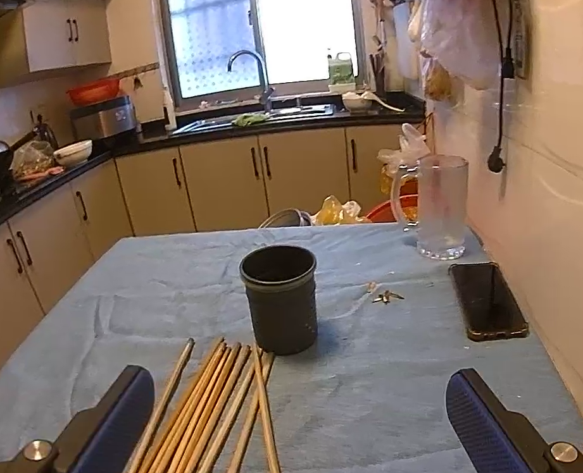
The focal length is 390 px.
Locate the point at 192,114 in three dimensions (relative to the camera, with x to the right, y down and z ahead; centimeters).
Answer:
(-57.5, -71.2, 213.8)

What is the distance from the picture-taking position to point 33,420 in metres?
0.335

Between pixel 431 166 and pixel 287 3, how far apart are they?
1880mm

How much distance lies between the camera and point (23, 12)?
1.243m

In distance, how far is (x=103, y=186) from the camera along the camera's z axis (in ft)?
5.373

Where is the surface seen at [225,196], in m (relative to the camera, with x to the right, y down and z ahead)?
(-0.302, -0.184, 1.754)

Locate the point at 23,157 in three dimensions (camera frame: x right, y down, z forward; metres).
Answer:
(-1.196, -0.371, 1.414)

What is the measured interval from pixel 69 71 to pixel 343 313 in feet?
6.990

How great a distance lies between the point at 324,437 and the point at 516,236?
1.959 ft

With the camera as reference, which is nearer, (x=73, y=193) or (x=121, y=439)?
(x=121, y=439)

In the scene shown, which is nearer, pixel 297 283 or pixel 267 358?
pixel 297 283

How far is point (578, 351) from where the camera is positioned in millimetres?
442

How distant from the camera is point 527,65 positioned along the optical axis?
1.808 feet

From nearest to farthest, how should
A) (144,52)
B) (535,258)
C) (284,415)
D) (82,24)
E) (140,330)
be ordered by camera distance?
(284,415), (140,330), (535,258), (82,24), (144,52)

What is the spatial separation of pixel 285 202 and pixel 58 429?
4.811 feet

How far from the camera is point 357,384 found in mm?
371

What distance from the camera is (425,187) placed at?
1.826 ft

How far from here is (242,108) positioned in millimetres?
2071

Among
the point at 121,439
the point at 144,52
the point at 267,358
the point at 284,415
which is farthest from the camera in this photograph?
the point at 144,52

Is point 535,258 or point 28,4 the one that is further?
point 28,4

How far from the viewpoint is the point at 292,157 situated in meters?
1.639

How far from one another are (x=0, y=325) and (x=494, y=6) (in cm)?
157.5

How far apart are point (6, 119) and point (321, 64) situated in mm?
1746
